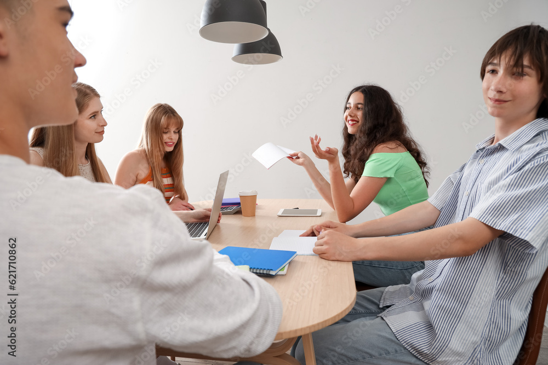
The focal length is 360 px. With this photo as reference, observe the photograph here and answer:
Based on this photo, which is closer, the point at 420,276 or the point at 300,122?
the point at 420,276

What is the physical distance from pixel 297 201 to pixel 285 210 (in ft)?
1.33

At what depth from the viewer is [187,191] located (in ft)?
13.2

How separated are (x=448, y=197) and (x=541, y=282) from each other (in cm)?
42

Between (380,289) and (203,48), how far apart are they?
10.8ft

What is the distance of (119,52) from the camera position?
3918 millimetres

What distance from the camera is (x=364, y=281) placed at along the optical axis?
59.7 inches

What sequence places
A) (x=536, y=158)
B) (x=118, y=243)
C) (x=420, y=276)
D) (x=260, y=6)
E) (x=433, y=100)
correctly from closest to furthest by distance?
1. (x=118, y=243)
2. (x=536, y=158)
3. (x=420, y=276)
4. (x=260, y=6)
5. (x=433, y=100)

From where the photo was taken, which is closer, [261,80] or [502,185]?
[502,185]

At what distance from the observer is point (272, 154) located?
1789 millimetres

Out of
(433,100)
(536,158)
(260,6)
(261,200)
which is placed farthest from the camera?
(433,100)

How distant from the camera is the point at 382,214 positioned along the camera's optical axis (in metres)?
3.70

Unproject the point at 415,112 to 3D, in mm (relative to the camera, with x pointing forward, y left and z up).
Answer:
(3561, -1413, 700)

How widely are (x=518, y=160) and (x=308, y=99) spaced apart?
2.91 meters

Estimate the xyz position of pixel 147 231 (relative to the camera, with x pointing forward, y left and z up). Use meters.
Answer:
(0.45, 0.16, -0.06)

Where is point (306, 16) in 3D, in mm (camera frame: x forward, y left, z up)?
(3609, -324, 1679)

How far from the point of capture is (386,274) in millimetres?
1473

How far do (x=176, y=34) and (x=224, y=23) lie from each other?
2.33 meters

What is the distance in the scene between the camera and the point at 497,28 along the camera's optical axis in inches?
134

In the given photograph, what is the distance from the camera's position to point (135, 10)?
12.6ft

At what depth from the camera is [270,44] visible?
2.28 m

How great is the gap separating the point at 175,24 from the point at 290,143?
1.76 metres
